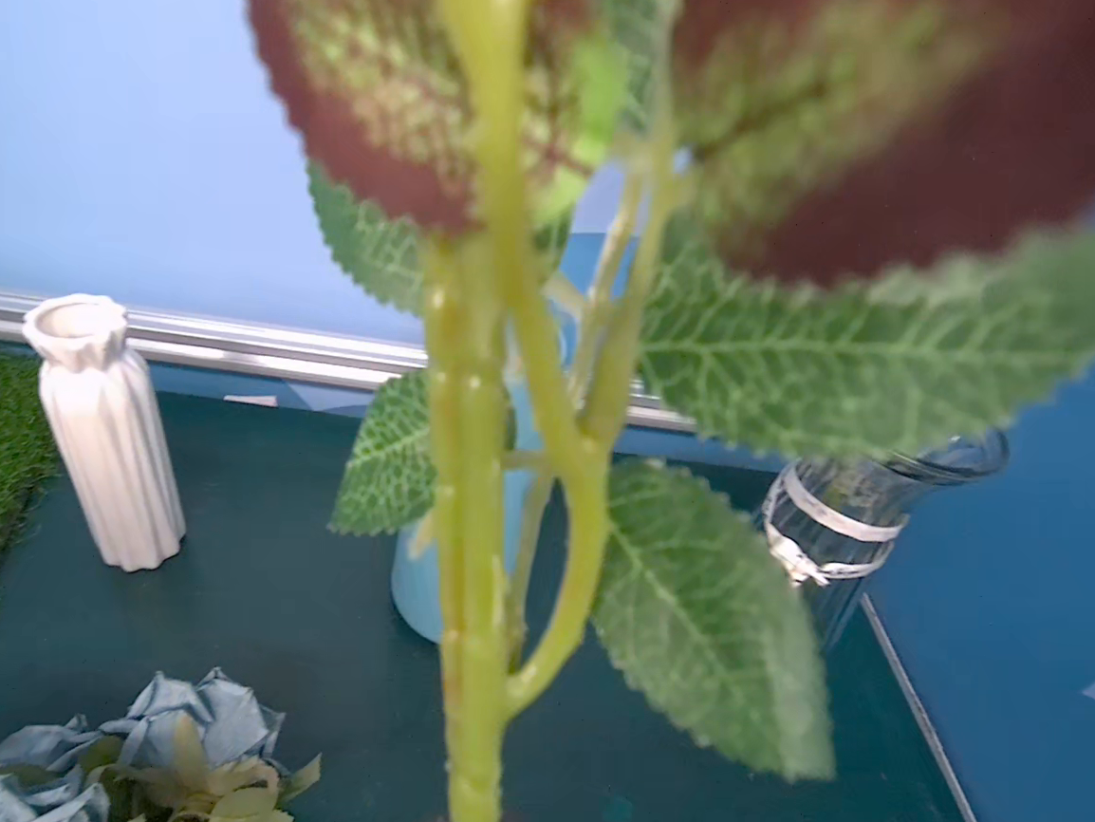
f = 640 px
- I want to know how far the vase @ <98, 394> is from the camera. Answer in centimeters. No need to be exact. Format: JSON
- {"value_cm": 37}
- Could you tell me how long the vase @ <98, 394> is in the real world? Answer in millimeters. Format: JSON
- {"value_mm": 174}
